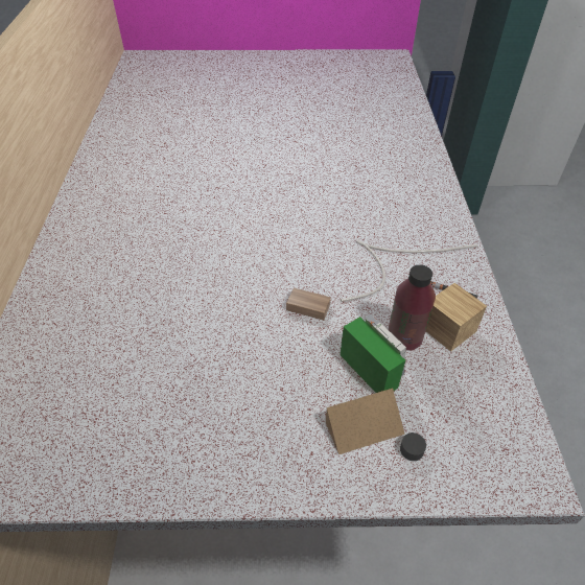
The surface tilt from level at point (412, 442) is 0 degrees.
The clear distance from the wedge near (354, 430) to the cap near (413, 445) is 8 mm.
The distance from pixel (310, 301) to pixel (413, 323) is 167 mm.
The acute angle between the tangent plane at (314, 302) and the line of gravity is 90 degrees.
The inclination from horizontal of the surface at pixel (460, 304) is 0 degrees.
